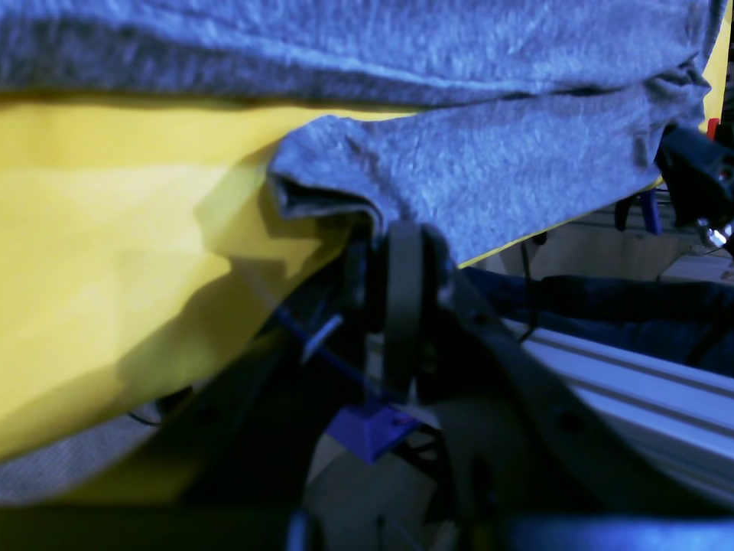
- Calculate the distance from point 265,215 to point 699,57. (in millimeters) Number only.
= 488
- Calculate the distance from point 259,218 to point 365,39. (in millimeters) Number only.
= 62
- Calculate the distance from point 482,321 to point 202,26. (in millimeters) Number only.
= 84
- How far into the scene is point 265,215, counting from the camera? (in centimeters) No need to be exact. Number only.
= 12
